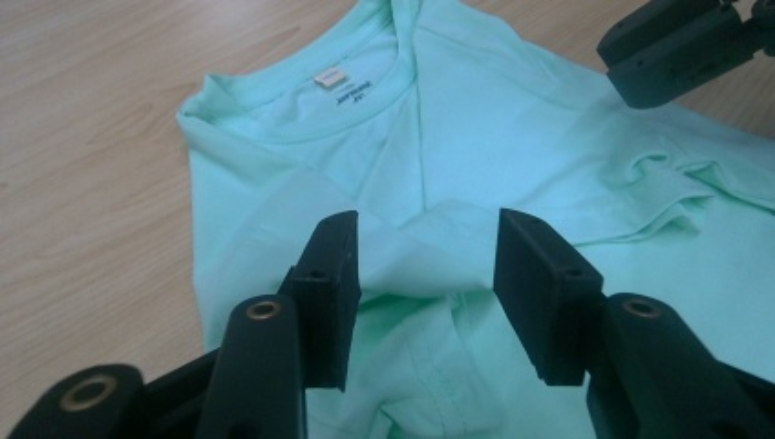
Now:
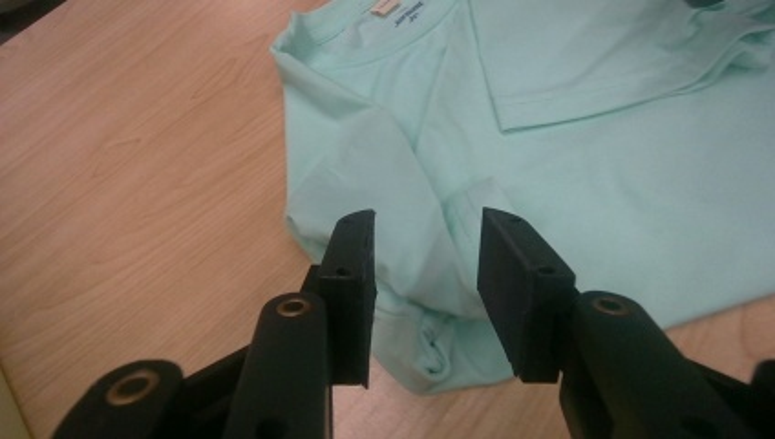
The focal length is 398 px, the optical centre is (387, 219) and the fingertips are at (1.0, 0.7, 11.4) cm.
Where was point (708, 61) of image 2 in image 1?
[648, 214]
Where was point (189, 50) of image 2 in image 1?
[99, 83]
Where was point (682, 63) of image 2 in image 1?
[623, 207]
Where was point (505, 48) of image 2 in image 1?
[448, 153]
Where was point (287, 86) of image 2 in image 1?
[197, 156]
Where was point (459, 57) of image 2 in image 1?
[398, 154]
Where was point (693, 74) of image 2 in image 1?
[633, 223]
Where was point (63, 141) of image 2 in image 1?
out of view
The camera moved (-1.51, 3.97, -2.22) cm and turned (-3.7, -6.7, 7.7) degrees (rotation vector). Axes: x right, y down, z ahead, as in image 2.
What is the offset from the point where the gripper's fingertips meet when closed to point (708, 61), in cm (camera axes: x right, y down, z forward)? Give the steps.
Same point in image 1: (648, 214)
Lens distortion: small
Without the rotation = (648, 214) rotated by (3.7, 6.7, -7.7) degrees = (717, 145)
Shift in y = 145 − 61 = 84 px
Pixels from centre = 145 − 219 = -74 px
Depth = (focal length × move down − pixels from centre × move ahead) ÷ shift = (398 × 3.97 − (-74) × (-2.22)) ÷ 84 = (1580.06 − 164.28) ÷ 84 = 1415.78 ÷ 84 = 16.9 cm
Right of the camera ≈ 13.8 cm
Down from the camera ≈ -6.8 cm
From the fingertips = (right, down, depth) − fingertips = (13.8, -6.8, 16.9) − (1.0, 0.7, 11.4) = (12.8, -7.5, 5.5) cm
Between the fingers? no
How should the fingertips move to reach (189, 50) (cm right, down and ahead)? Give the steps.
Same point in image 1: (99, 83)
Lens distortion: small
Without the rotation = (99, 83) rotated by (3.7, 6.7, -7.7) degrees = (144, 100)
Shift in y = 100 − 50 = 50 px
Pixels from centre = 100 − 219 = -119 px
Depth = (focal length × move down − pixels from centre × move ahead) ÷ shift = (398 × 3.97 − (-119) × (-2.22)) ÷ 50 = (1580.06 − 264.18) ÷ 50 = 1315.88 ÷ 50 = 26.3 cm
Right of the camera ≈ -13.2 cm
Down from the camera ≈ -11.4 cm
From the fingertips = (right, down, depth) − fingertips = (-13.2, -11.4, 26.3) − (1.0, 0.7, 11.4) = (-14.2, -12.1, 14.9) cm
Between the fingers? no
